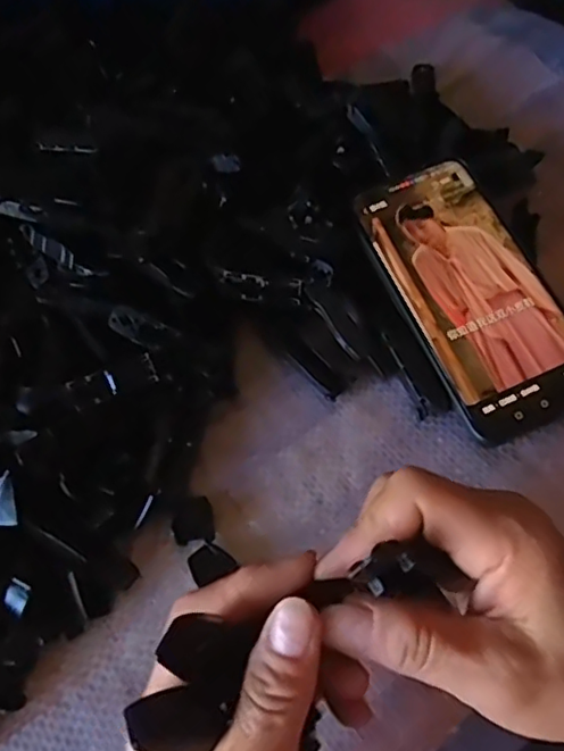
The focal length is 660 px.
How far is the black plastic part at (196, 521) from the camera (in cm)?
31.2
